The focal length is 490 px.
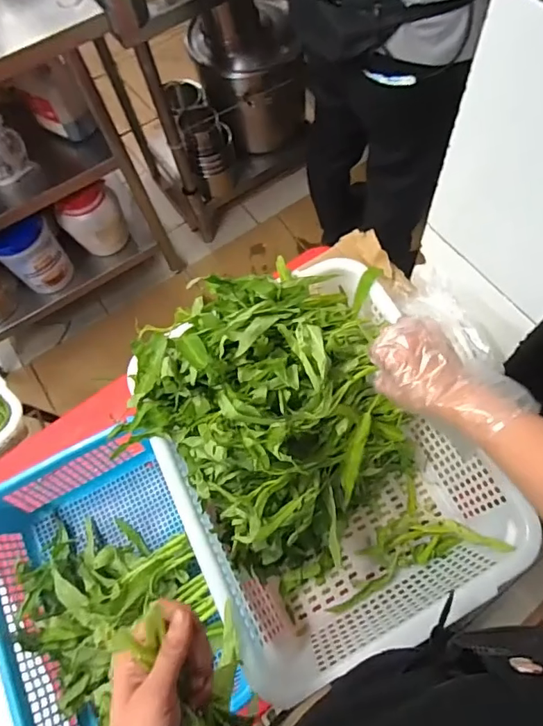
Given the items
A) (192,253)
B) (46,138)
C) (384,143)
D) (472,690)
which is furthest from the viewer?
(192,253)

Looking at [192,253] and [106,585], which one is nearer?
[106,585]

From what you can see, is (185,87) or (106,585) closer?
(106,585)

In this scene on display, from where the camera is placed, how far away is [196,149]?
4.698 feet

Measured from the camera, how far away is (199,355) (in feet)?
1.751

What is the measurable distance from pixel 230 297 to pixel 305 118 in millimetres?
1248

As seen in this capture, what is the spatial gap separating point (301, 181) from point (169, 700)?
158.4cm

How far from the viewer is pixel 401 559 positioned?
606 mm

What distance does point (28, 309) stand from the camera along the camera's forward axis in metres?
1.505

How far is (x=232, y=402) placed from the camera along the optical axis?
20.56 inches

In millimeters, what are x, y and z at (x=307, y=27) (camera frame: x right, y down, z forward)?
(71, -627, 896)

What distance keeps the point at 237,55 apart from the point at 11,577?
1.390 meters

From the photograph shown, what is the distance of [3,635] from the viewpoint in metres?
0.562

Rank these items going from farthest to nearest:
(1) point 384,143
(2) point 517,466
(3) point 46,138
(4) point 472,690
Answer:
(3) point 46,138, (1) point 384,143, (2) point 517,466, (4) point 472,690

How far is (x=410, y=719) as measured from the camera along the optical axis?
0.212 meters

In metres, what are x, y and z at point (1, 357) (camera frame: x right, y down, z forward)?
(-0.837, -0.018, 1.588)

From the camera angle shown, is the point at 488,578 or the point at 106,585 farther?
the point at 106,585

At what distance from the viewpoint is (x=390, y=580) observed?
0.599 metres

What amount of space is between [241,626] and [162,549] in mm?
157

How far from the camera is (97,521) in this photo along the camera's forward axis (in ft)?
2.208

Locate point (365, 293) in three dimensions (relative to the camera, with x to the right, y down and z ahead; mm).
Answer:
(127, -92, 636)

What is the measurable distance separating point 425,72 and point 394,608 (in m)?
0.845

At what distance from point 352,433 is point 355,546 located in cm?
15.9
